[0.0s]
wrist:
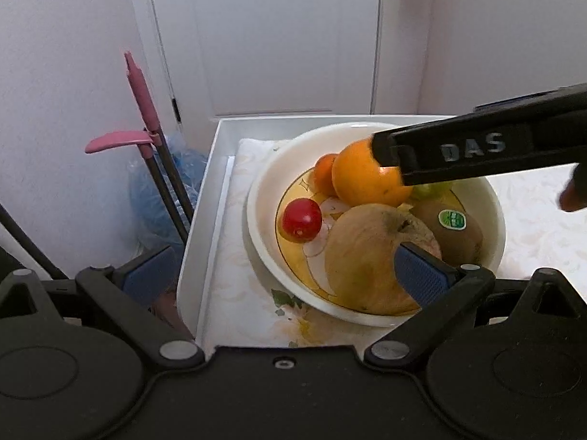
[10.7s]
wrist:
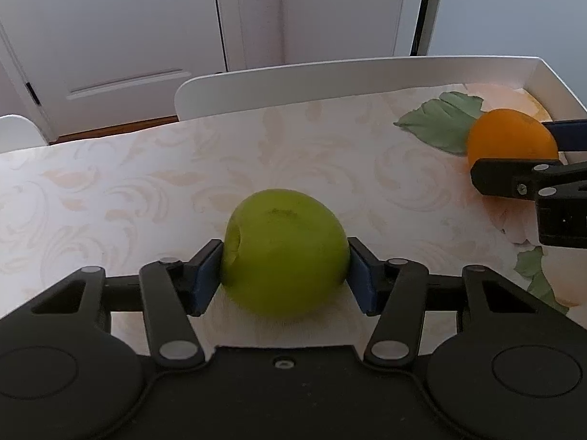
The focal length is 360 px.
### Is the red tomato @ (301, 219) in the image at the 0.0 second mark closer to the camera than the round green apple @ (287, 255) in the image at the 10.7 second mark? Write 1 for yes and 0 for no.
0

